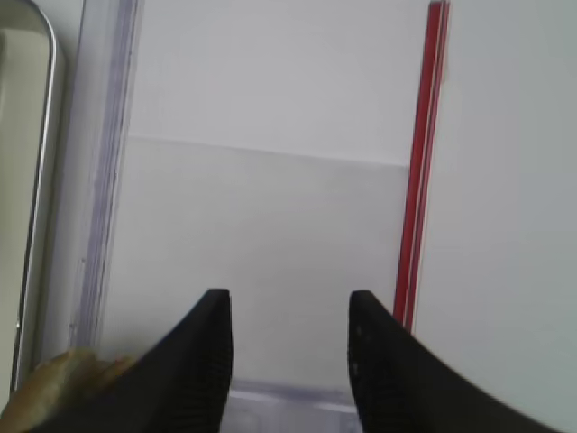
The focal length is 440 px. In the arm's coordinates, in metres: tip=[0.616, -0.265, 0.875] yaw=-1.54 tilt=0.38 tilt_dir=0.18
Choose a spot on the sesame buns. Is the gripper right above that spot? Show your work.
Sesame buns: pixel (63, 380)
Spot straight below the gripper: (300, 250)
Gap right in the image ~ -0.084 m
Gap up in the image ~ -0.040 m
Image right, in the arm's axes = (cos(yaw), sin(yaw)) = (cos(-1.54), sin(-1.54)) = (0.031, -1.000)
Image up, in the arm's axes = (-sin(yaw), cos(yaw)) = (1.000, 0.031)
Move = gap right * image right + gap up * image up = -0.084 * (0.031, -1.000) + (-0.040) * (1.000, 0.031) = (-0.043, 0.083) m
Goal = tip + move = (0.616, -0.265) + (-0.043, 0.083) = (0.573, -0.182) m
Length of the move = sqrt((-0.043)**2 + 0.083**2) = 0.093 m
Lined up (within 0.02 m)? 0.093 >= 0.02, so no
